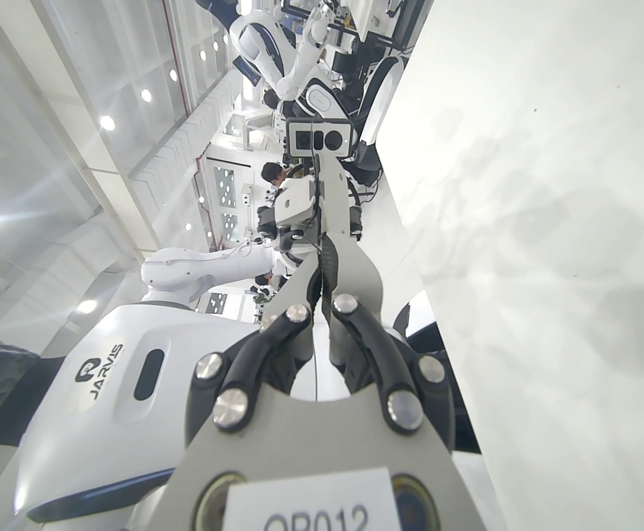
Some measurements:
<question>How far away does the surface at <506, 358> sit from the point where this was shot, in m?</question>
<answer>0.185 m.</answer>
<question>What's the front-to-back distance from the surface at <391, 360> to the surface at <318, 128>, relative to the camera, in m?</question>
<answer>0.156 m.</answer>
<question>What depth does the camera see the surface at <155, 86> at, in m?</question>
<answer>4.038 m.</answer>
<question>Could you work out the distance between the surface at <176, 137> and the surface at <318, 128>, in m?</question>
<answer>5.355 m.</answer>
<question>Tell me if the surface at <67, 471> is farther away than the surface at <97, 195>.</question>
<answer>No.</answer>
